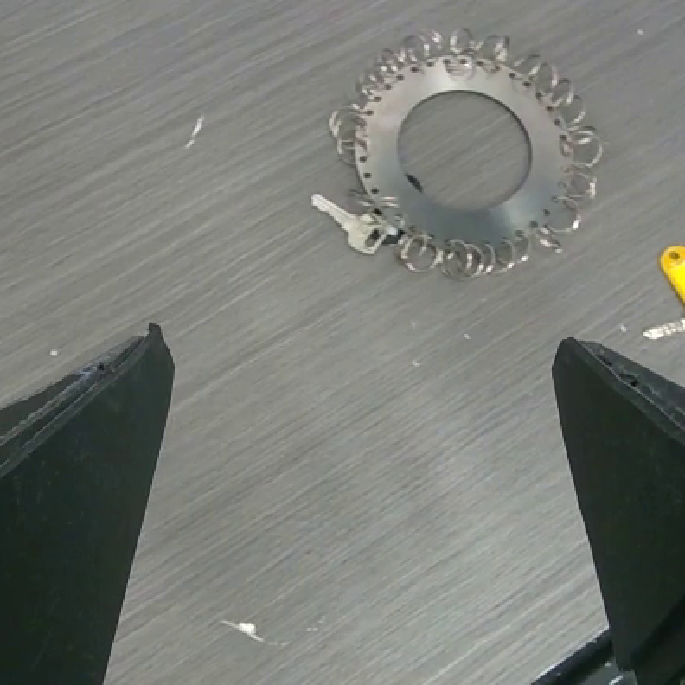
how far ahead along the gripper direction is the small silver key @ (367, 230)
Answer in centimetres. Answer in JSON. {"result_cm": 20.5}
